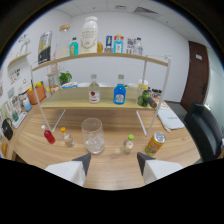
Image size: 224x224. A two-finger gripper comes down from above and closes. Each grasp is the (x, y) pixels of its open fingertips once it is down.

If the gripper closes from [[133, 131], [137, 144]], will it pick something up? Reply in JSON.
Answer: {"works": false, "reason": "slips"}

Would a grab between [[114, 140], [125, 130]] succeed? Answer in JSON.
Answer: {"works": false, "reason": "misses"}

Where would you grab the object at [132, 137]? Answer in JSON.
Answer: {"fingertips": [[120, 146], [136, 137]]}

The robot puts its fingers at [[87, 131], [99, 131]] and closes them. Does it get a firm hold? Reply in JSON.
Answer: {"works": false, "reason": "too_narrow"}

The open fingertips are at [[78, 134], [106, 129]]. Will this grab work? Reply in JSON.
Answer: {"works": true}

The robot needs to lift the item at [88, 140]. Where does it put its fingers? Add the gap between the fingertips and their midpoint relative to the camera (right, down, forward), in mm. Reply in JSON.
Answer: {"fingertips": [[79, 133], [105, 129]], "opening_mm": 84, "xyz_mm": [-60, 60, 262]}

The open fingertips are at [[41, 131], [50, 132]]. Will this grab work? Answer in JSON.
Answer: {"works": true}

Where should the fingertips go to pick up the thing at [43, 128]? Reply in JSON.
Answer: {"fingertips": [[42, 134], [49, 129]]}

